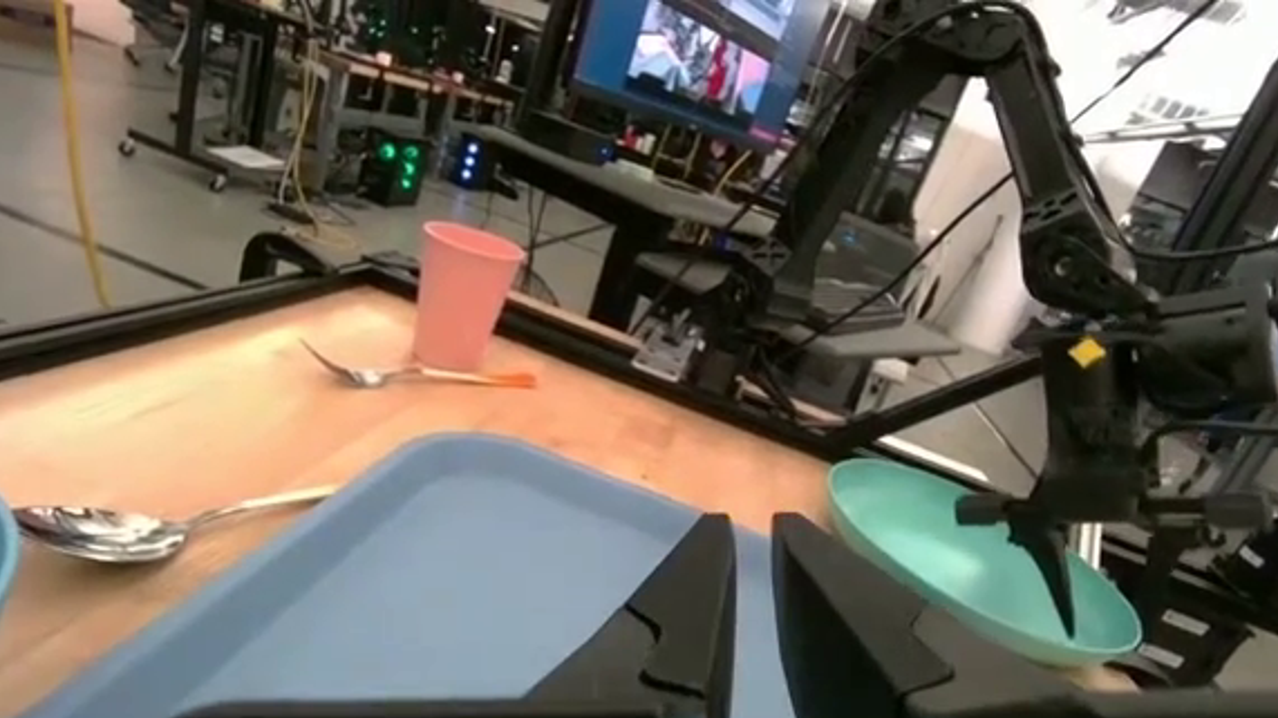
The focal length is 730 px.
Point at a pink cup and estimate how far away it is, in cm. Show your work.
Pixel: (471, 258)
Edge pixels: (462, 371), (475, 228)
Size in pixels = sqrt((475 - 462)**2 + (371 - 228)**2) = 144 px
Physical size ~ 11.8 cm
Depth = focal length * physical size / size in pixels = 730 * 11.8 / 144 = 59.8 cm
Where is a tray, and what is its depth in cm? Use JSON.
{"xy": [435, 584], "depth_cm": 35.7}
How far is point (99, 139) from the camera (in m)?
3.82
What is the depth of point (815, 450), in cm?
73.3
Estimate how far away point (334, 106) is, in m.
4.15
